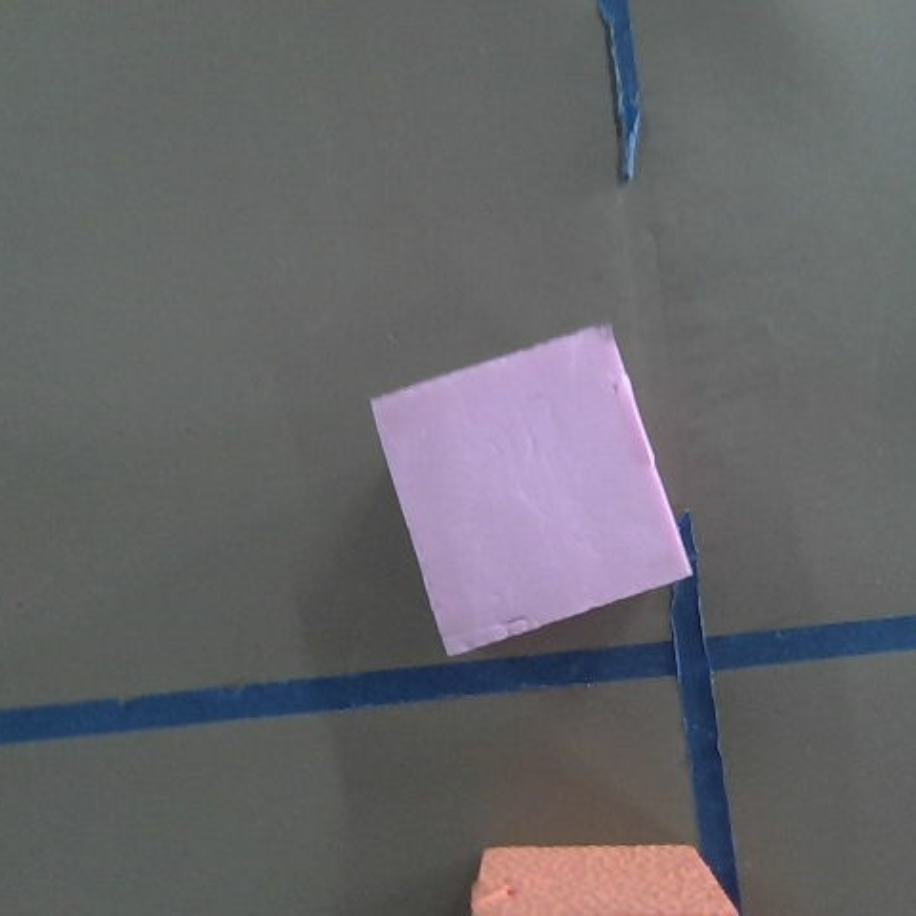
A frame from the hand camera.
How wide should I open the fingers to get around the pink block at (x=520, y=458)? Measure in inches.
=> Just about 2.3 in.
